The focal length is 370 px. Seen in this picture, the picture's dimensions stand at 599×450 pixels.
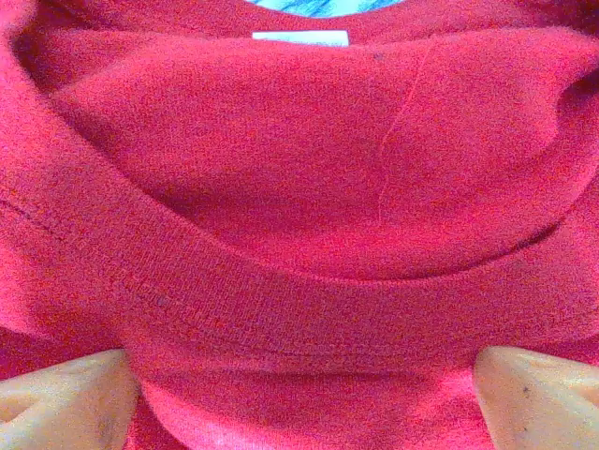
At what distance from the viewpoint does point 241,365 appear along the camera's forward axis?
3.69 inches

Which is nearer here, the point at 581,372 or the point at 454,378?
the point at 581,372

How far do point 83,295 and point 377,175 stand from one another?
0.273 feet

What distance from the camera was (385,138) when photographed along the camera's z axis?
10.3cm

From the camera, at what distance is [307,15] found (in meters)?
0.12

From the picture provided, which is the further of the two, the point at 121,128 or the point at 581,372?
the point at 121,128

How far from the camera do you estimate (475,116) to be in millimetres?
106

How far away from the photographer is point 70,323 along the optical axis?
9.1cm

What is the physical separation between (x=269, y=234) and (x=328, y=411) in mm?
51

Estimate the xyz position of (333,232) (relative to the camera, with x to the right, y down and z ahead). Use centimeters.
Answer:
(0.9, 0.2, 10.6)

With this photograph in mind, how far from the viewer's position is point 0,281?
8.8cm

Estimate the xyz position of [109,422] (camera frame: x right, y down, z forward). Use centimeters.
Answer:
(-4.4, 4.4, 8.1)

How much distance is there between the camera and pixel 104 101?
0.10 metres

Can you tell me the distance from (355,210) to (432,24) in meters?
0.07

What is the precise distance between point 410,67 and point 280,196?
2.07 inches

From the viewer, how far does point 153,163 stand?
0.10 meters
